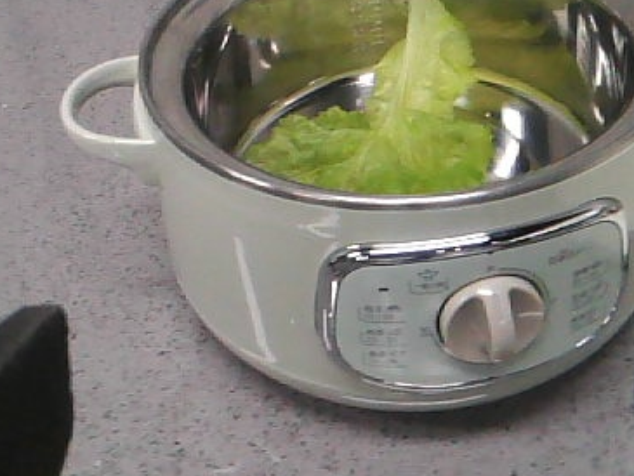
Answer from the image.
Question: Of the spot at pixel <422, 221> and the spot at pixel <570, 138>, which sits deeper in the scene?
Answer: The spot at pixel <570, 138>

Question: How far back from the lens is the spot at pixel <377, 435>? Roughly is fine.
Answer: 38cm

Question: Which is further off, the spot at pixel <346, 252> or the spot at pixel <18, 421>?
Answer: The spot at pixel <346, 252>

